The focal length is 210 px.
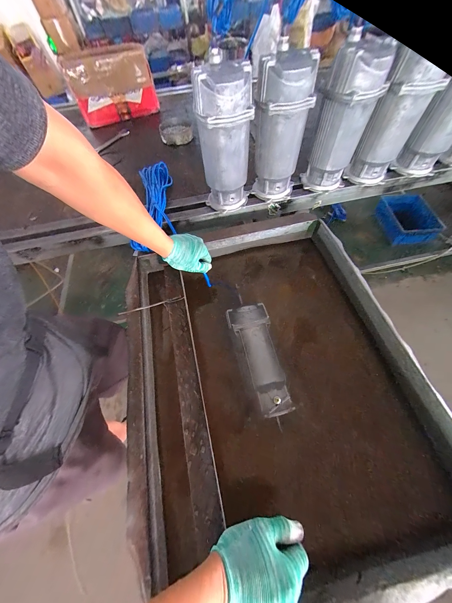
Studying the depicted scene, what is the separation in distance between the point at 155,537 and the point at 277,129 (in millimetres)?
841

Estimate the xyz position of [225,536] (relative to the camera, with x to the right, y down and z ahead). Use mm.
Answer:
(-1, 313, 275)

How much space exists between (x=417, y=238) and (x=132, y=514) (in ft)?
7.315

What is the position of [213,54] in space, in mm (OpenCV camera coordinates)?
(-25, -508, 424)

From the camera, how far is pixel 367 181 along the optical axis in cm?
67.6

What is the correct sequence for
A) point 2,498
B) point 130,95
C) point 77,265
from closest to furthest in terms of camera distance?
point 2,498 → point 130,95 → point 77,265

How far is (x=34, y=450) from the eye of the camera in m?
0.295

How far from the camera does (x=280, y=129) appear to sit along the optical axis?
0.497 m

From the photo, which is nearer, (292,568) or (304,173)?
(292,568)

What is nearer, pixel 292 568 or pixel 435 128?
pixel 292 568

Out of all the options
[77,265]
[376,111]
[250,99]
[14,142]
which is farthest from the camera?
[77,265]

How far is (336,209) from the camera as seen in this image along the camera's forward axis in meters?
1.665

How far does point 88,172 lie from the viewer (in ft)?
0.919

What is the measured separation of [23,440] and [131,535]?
22.5 cm

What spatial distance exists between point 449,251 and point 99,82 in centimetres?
211.5

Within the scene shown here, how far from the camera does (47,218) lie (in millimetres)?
715

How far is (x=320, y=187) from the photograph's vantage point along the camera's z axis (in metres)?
0.662

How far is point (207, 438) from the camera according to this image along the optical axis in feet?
1.236

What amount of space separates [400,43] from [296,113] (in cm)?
22.8

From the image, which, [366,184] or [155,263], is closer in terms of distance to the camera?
[155,263]

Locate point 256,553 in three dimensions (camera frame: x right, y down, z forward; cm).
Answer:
(3.7, 31.0, 25.4)

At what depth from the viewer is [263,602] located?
8.97 inches

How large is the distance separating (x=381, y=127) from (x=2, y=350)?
2.956ft
